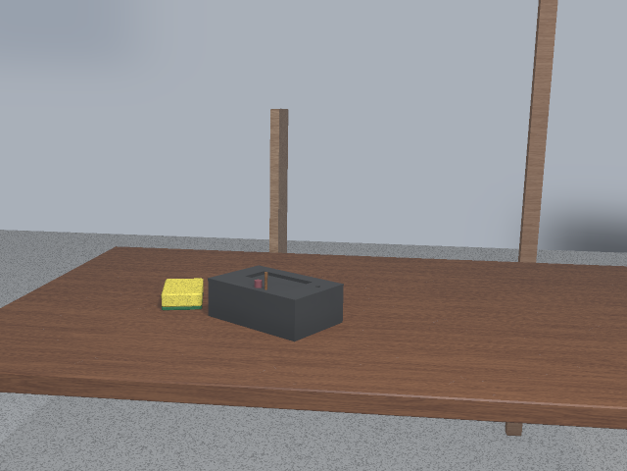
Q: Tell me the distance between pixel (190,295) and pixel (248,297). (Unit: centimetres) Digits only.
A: 14.8
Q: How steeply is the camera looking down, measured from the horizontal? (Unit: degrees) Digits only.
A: 11
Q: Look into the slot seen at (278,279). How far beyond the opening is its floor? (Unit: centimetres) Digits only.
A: 0.6
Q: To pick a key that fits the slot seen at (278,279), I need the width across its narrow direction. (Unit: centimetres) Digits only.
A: 4.9
